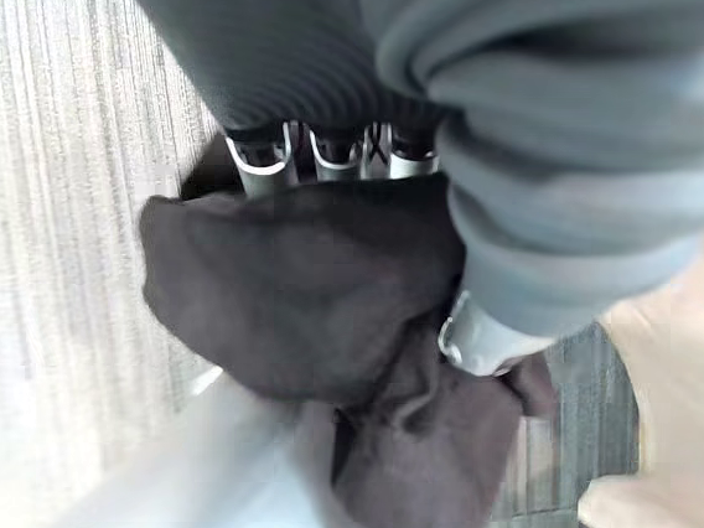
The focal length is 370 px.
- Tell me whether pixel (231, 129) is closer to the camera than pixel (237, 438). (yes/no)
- yes
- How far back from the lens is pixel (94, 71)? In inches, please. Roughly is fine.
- 20 inches
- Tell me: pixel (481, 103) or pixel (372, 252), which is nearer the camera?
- pixel (481, 103)
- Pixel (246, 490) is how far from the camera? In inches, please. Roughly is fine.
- 4 inches
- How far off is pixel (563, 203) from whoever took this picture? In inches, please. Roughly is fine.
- 2 inches
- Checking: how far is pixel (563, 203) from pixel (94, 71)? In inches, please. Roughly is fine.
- 24 inches
